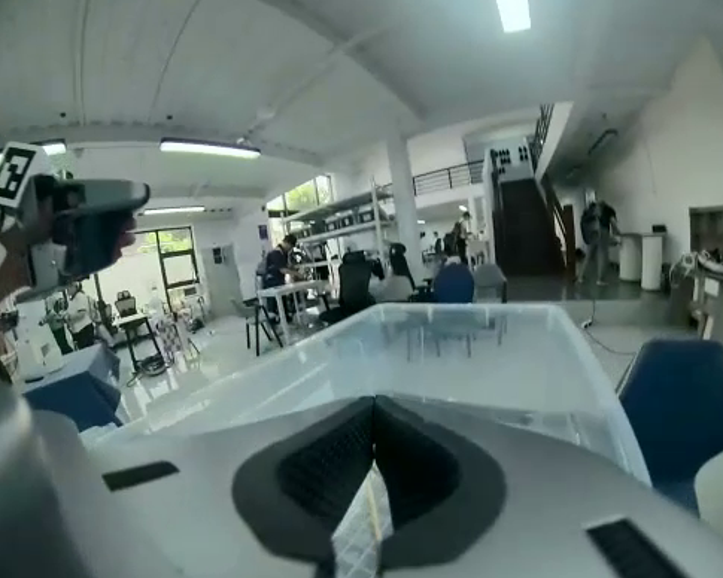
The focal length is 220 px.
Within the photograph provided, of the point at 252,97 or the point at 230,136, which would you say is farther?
the point at 230,136

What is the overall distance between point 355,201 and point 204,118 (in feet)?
6.872

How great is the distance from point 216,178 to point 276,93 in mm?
2331

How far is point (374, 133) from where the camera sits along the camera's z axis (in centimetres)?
280.6

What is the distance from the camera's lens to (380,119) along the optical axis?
2576 mm

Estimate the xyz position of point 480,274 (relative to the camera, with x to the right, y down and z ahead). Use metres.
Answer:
(1.271, -0.152, 2.211)

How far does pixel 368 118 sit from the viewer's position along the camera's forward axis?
2528mm

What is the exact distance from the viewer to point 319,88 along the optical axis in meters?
1.832

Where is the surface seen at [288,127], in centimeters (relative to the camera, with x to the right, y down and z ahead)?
(-96.0, -206.5, 247.1)

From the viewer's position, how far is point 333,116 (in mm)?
2403

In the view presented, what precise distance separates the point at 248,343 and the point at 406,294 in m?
2.312

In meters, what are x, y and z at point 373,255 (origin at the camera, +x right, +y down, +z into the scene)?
(0.150, -0.429, 2.845)

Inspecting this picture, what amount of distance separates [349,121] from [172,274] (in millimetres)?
5379

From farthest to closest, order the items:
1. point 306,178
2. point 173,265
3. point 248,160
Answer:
point 173,265
point 306,178
point 248,160

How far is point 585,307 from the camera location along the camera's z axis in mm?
1758

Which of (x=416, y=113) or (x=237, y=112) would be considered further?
(x=416, y=113)

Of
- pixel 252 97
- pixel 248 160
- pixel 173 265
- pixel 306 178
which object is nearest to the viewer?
pixel 252 97

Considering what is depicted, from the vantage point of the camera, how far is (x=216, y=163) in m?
2.879

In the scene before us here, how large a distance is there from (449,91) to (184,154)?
135.85 inches

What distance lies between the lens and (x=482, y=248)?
12.540ft

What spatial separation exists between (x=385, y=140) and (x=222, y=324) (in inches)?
187.05

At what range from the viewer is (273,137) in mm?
2638
